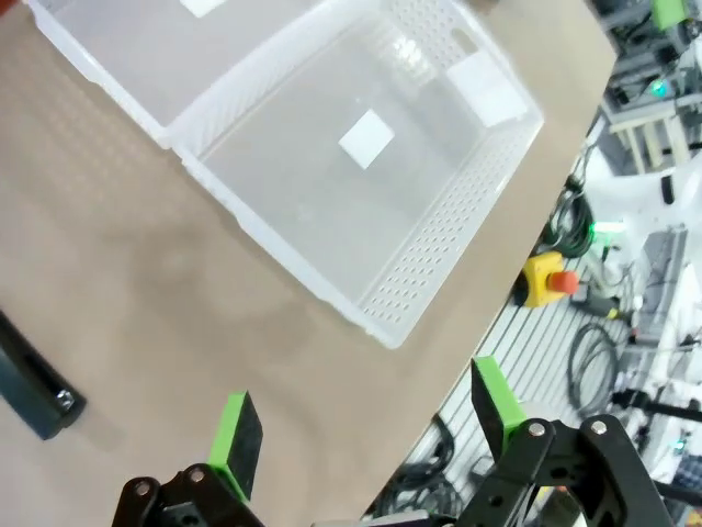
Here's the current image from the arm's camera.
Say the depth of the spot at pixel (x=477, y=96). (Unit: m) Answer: Approx. 0.40 m
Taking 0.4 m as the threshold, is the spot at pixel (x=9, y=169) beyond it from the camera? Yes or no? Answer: No
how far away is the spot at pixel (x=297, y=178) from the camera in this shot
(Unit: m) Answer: Approx. 0.35 m
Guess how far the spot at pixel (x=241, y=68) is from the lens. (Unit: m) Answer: Approx. 0.25 m
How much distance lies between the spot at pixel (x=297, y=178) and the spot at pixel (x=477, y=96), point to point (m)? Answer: Approx. 0.23 m
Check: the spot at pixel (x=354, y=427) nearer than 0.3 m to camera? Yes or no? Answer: No
